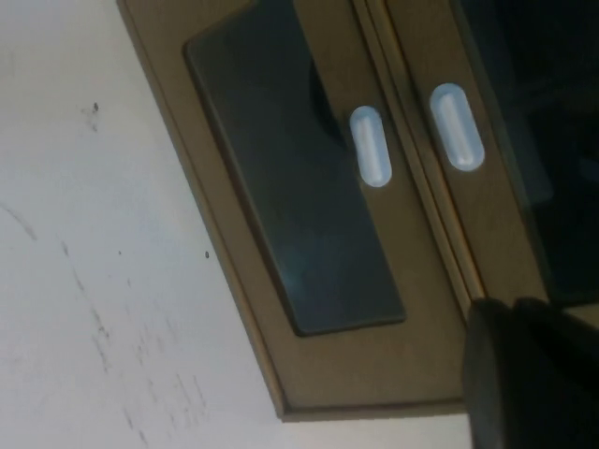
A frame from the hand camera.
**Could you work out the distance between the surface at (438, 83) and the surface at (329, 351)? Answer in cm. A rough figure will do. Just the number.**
16

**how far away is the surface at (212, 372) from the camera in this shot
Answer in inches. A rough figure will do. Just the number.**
13

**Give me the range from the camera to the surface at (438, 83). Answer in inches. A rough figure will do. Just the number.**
10

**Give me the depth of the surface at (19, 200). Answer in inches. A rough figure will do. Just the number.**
10

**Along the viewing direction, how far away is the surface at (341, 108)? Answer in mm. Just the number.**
280

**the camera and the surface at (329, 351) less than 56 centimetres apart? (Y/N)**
Y.

